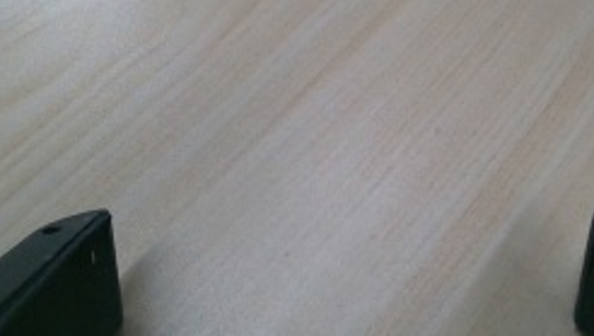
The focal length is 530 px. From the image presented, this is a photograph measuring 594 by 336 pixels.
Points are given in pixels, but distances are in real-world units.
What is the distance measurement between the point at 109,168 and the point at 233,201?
3.0cm

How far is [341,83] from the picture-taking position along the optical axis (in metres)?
0.132

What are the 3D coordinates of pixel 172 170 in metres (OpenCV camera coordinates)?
(-0.028, 0.001, 0.120)

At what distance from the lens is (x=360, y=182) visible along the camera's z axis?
4.63 inches

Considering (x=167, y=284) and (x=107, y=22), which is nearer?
(x=167, y=284)

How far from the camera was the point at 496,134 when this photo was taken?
12.3cm

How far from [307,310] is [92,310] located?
0.139 ft

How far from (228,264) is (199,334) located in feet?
0.050

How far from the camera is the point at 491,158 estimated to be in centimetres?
12.0

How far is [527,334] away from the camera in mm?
100

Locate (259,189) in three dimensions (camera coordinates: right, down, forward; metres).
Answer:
(-0.008, 0.005, 0.117)

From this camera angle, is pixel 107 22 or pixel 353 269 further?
pixel 107 22

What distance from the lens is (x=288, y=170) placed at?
119 mm

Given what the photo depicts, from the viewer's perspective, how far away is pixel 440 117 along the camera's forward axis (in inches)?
4.96

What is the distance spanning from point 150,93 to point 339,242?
6.0 cm

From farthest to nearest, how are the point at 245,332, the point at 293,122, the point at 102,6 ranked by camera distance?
the point at 102,6 → the point at 293,122 → the point at 245,332

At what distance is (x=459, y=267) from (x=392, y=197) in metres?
0.021

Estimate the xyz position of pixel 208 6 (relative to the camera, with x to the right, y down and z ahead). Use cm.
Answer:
(-2.4, -4.4, 14.7)

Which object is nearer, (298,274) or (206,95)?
(298,274)

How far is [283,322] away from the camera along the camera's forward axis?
10.1 cm

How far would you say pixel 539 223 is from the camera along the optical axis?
0.111 m

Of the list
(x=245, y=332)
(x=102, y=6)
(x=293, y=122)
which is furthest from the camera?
(x=102, y=6)

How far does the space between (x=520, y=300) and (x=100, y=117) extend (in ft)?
0.337
